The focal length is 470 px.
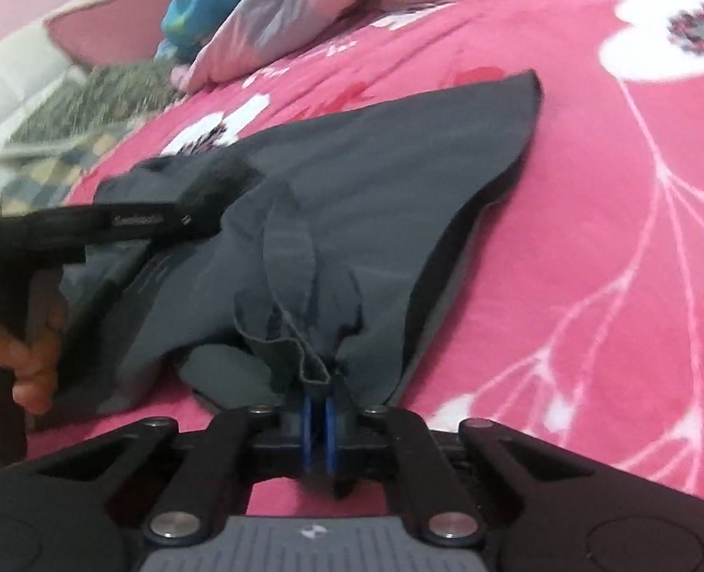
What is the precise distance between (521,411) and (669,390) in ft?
0.164

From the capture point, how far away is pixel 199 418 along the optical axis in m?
0.178

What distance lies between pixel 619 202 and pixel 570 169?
0.039 m

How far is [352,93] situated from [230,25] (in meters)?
0.358

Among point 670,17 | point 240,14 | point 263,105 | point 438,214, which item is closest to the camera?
point 438,214

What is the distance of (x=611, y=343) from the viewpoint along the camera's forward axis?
5.59 inches

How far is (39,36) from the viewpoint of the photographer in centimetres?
93.5

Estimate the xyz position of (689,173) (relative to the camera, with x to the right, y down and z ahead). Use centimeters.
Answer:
(15.9, -5.0, 17.3)

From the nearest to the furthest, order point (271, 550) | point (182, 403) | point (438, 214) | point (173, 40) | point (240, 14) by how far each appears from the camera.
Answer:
point (271, 550)
point (182, 403)
point (438, 214)
point (240, 14)
point (173, 40)

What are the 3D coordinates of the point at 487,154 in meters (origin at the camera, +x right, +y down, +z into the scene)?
(0.076, -0.072, 0.248)

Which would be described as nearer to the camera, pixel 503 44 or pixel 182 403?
pixel 182 403

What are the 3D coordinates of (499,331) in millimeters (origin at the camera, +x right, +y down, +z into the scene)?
(55, 17, 170)

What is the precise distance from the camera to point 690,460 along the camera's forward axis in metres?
0.100

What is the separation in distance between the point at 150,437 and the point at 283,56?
2.362 ft

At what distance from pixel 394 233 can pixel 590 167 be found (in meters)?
0.107

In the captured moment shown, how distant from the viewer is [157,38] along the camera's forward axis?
3.747ft

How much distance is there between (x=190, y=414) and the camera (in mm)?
183

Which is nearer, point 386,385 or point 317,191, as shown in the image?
point 386,385

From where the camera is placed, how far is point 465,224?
212 mm

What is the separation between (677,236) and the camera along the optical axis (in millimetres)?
155

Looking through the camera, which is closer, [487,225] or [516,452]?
[516,452]

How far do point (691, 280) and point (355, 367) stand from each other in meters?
0.126

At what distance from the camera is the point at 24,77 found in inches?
35.54
